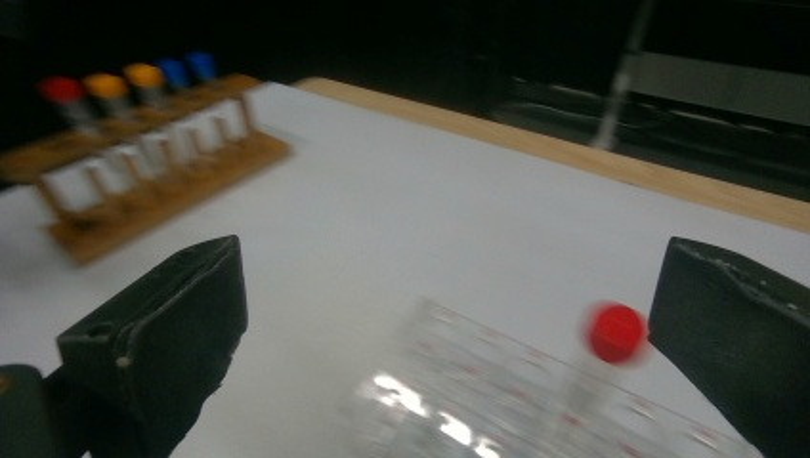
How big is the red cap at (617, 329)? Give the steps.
Actual size ~ 2.1 cm
Endpoints: (602, 359), (628, 308)
Size in pixels = sqrt((628 - 602)**2 + (359 - 308)**2) = 57 px
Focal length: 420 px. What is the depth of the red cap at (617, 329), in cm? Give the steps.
Depth = focal length * actual size / size in pixels = 420 * 2.1 / 57 = 15.5 cm
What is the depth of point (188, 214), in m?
0.410
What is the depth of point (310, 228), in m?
0.392
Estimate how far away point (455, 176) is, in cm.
45.5
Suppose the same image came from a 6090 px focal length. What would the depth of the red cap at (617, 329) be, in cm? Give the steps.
Depth = focal length * actual size / size in pixels = 6090 * 2.1 / 57 = 224.4 cm
